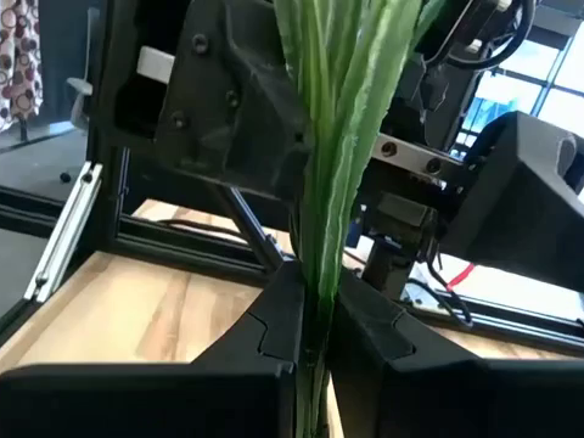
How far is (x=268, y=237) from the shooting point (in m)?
0.470

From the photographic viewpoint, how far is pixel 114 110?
12.8cm

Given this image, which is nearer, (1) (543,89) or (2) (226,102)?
(2) (226,102)

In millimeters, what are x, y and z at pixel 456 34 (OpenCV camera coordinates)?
(65, -73, 156)

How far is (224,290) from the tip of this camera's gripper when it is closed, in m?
0.369

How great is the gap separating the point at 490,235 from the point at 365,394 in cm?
8.7

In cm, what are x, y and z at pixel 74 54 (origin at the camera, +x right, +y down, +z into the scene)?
(-193.8, -147.1, 343.8)

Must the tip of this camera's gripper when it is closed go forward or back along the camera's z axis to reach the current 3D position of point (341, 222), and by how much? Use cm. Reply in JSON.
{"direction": "back", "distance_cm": 1.9}

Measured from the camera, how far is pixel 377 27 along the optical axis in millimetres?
85

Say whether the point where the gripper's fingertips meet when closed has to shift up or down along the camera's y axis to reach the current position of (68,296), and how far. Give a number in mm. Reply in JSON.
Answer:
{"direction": "down", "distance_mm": 58}

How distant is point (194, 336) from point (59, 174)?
2768 millimetres

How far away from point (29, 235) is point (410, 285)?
0.485m

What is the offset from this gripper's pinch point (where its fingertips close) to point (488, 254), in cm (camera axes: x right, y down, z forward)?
(5.8, -0.5, 2.3)

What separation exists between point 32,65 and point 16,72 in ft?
0.558

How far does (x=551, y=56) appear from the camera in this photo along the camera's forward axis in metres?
4.056

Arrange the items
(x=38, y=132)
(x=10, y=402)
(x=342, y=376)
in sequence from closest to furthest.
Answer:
(x=10, y=402), (x=342, y=376), (x=38, y=132)

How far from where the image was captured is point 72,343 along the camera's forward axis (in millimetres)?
327

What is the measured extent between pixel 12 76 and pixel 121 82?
142.64 inches

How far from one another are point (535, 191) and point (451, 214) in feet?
0.152

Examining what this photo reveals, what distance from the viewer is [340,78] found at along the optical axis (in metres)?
0.088

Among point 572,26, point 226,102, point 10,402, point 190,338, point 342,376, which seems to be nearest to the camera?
point 10,402

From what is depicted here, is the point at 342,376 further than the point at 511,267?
No

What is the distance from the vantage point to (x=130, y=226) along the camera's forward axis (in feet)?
1.670

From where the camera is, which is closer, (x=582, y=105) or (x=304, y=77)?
(x=304, y=77)

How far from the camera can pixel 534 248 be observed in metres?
0.115

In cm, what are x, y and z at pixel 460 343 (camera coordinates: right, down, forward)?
(20.7, 15.3, 49.2)

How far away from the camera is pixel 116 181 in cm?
43.6
